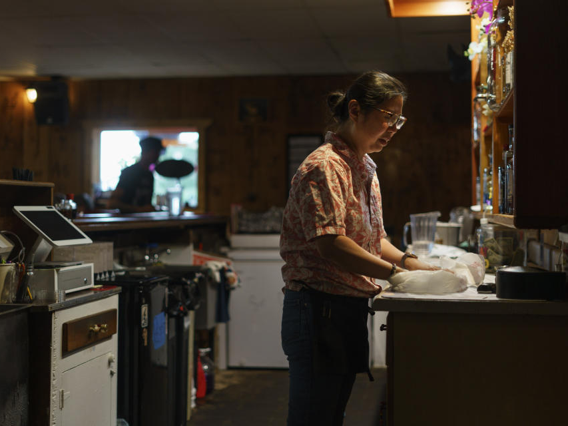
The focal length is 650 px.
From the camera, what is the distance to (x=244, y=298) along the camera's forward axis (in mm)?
5165

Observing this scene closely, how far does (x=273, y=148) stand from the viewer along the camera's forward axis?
6999 mm

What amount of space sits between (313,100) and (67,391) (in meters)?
5.08

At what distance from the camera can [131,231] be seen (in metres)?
4.06

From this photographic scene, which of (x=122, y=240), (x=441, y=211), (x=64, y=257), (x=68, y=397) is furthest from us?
(x=441, y=211)

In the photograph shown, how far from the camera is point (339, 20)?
4946 mm

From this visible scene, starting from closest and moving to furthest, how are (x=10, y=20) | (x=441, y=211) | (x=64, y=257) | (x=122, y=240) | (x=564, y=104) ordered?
(x=564, y=104)
(x=64, y=257)
(x=122, y=240)
(x=10, y=20)
(x=441, y=211)

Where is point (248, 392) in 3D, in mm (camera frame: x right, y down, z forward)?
(-242, 1229, 4447)

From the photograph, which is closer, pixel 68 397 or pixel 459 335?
pixel 459 335

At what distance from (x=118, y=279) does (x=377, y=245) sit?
1.50 metres

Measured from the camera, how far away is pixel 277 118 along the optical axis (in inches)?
275

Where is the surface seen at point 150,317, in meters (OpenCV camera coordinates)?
(-0.61, 0.48, 2.98)

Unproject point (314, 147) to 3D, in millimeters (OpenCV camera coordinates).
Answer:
(331, -710, 7035)

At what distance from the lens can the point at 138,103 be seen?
284 inches

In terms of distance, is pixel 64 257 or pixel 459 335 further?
pixel 64 257

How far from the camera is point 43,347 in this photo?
2.25 m

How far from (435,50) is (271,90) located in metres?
1.88

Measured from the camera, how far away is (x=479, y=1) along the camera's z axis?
110 inches

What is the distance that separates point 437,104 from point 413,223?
311cm

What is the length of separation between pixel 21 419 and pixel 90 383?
36 centimetres

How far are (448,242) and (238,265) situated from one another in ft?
5.59

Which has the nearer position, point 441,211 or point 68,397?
point 68,397

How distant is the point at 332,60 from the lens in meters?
6.27
